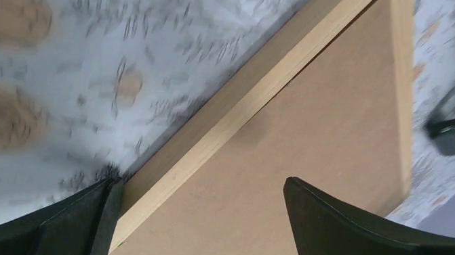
What's the sideways correction so the jaws line up with the brown board located at (209, 252)?
Answer: Right: 5 millimetres.
Give me the depth of the brown board located at (209, 252).
Answer: About 230 millimetres.
